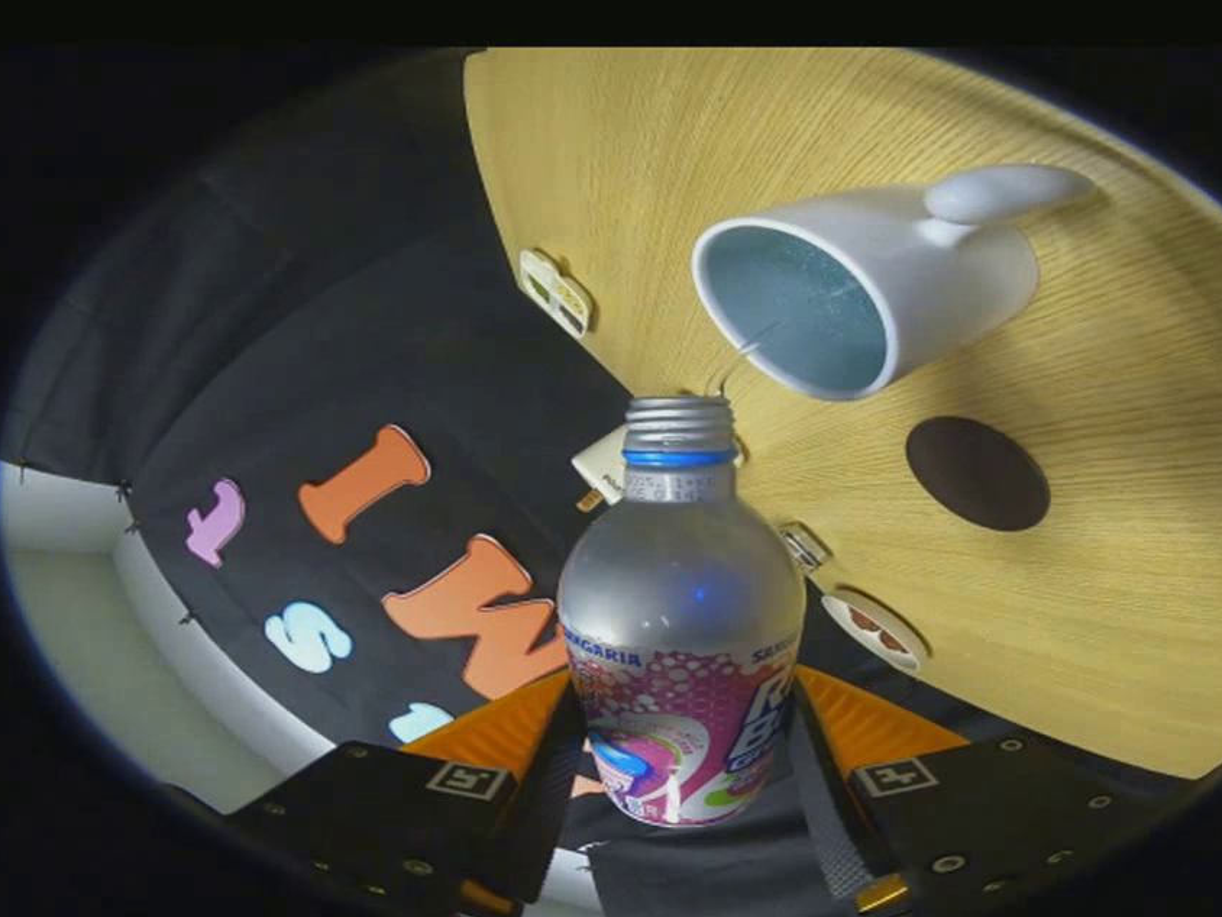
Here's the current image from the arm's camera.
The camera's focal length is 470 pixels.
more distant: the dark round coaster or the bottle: The dark round coaster
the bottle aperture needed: 6 centimeters
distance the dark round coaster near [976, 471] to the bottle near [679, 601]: 17 centimeters
